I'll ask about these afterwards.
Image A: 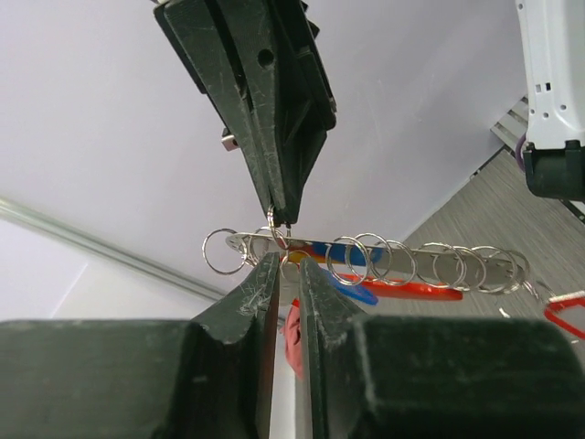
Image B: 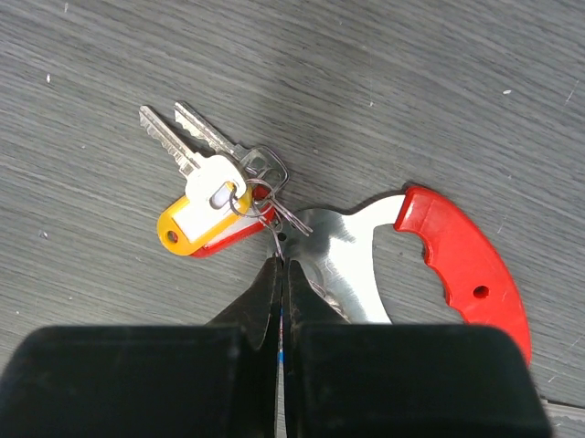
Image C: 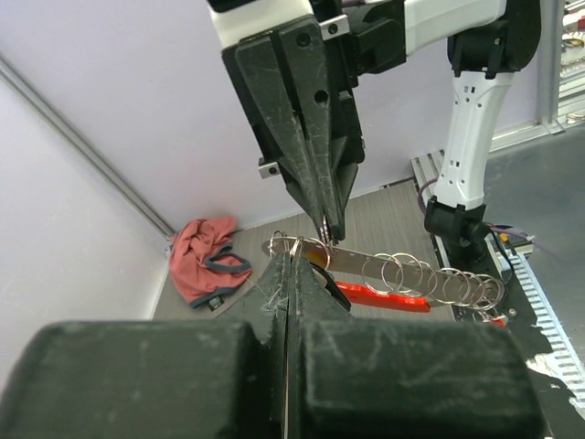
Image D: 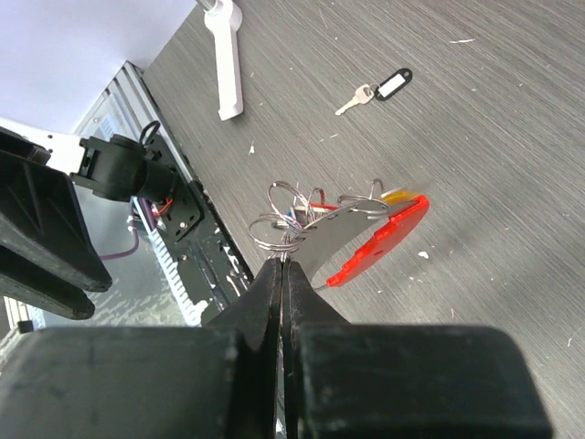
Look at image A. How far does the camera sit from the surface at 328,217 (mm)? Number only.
829
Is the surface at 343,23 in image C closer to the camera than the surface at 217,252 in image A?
Yes
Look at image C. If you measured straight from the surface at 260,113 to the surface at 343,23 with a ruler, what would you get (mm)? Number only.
72
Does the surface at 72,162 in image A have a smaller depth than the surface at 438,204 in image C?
No
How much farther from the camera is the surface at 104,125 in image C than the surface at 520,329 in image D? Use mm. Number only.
514
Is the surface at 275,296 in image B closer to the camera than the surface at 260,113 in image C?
Yes
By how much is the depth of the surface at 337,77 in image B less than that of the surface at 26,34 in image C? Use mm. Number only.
567
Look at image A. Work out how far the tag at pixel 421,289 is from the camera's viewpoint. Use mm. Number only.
174
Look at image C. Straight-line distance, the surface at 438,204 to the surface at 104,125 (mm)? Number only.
758
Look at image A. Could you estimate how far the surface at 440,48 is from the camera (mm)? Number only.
614
